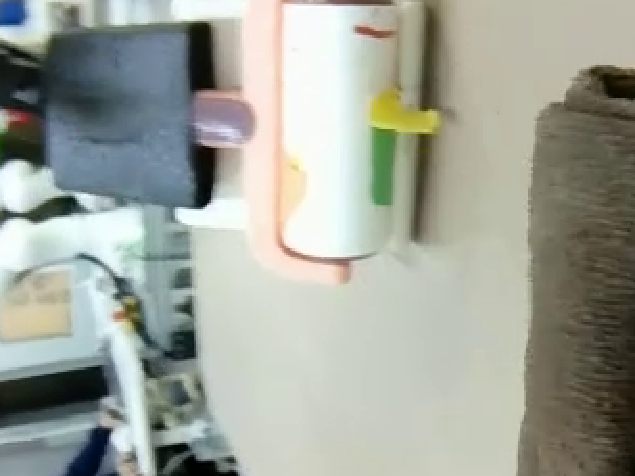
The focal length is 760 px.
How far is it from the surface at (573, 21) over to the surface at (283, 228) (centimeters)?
Roughly 15.0 cm in a straight line.
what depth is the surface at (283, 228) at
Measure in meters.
That's 0.329 m.
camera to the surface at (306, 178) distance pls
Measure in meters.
About 0.317 m from the camera.
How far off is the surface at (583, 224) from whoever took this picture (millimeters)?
123 mm or so.
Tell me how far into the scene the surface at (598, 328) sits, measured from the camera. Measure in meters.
Looks like 0.122 m.
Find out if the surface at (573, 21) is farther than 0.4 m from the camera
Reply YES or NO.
NO
